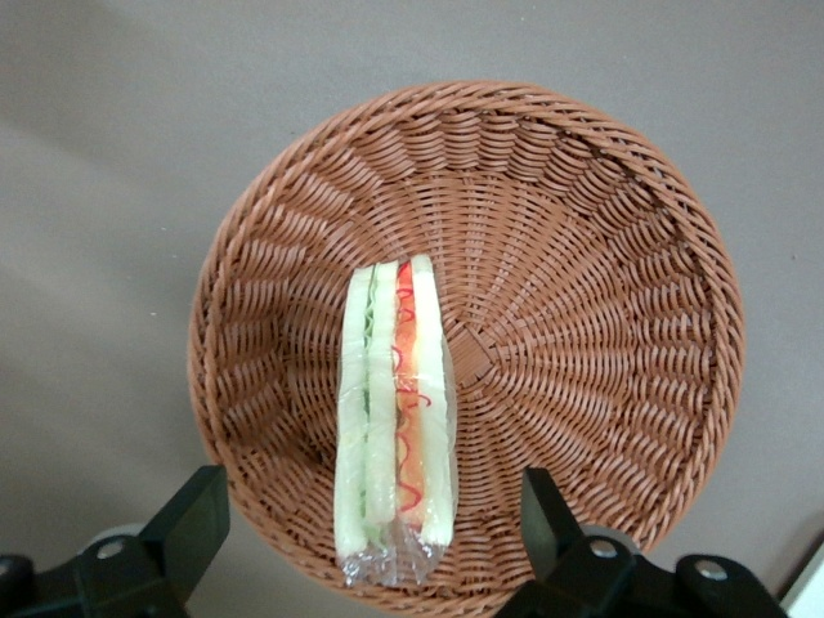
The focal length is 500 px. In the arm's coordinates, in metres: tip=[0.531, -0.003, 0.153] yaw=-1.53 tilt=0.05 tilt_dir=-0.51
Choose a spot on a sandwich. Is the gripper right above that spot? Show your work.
Sandwich: at (393, 412)
Spot straight below the gripper: (383, 418)
Gap right in the picture: about 0.004 m
Gap up in the picture: about 0.001 m
Picture right, in the arm's axes = (cos(yaw), sin(yaw)) = (cos(-1.53), sin(-1.53)) = (0.041, -0.999)
Picture up, in the arm's axes = (-sin(yaw), cos(yaw)) = (0.999, 0.041)
Move = gap right * picture right + gap up * picture up = 0.004 * (0.041, -0.999) + 0.001 * (0.999, 0.041) = (0.001, -0.004) m
Target = tip + move = (0.531, -0.003) + (0.001, -0.004) = (0.532, -0.007) m
Distance to move = sqrt(0.001^2 + (-0.004)^2) = 0.004 m
Lined up (within 0.02 m)? 0.004 < 0.02, so yes
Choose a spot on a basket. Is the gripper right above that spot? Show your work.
Basket: at (618, 309)
Spot straight below the gripper: (383, 418)
Gap right in the picture: about 0.140 m
Gap up in the picture: about 0.037 m
Picture right, in the arm's axes = (cos(yaw), sin(yaw)) = (cos(-1.53), sin(-1.53)) = (0.041, -0.999)
Picture up, in the arm's axes = (-sin(yaw), cos(yaw)) = (0.999, 0.041)
Move = gap right * picture right + gap up * picture up = 0.140 * (0.041, -0.999) + 0.037 * (0.999, 0.041) = (0.043, -0.138) m
Target = tip + move = (0.531, -0.003) + (0.043, -0.138) = (0.574, -0.141) m
Distance to move = sqrt(0.043^2 + (-0.138)^2) = 0.145 m
Lined up (within 0.02 m)? 0.145 >= 0.02, so no
